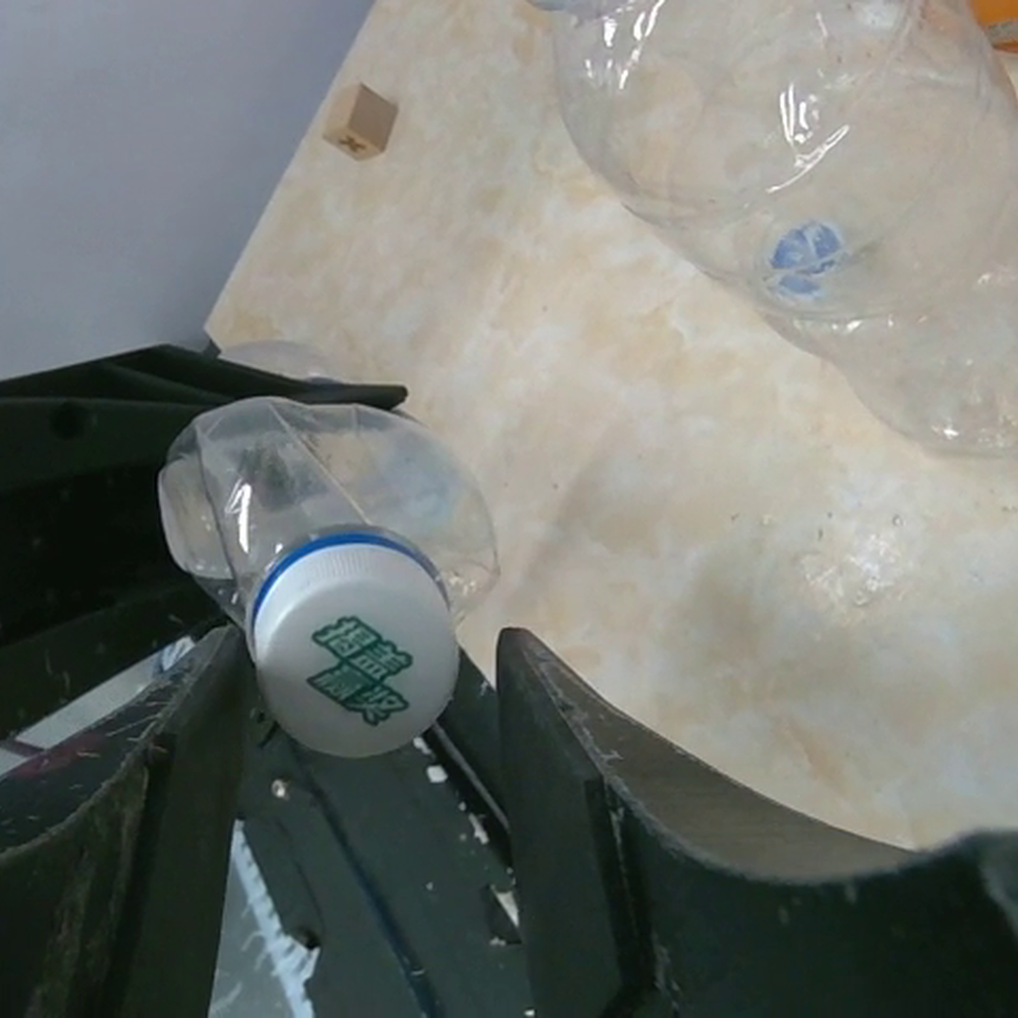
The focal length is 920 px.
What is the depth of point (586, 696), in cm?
11.2
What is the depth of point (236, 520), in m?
0.168
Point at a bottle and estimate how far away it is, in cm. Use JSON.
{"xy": [342, 567], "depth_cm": 13.1}
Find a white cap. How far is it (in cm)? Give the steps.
Pixel: (355, 645)
Edge pixels: (327, 536), (381, 752)
Apparent size = √((381 - 327)² + (752 - 536)²) = 223 px
Physical size ≈ 3.3 cm
Distance from the camera = focal length · physical size / apparent size = 920 · 3.3 / 223 = 13.6 cm
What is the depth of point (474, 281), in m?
0.456
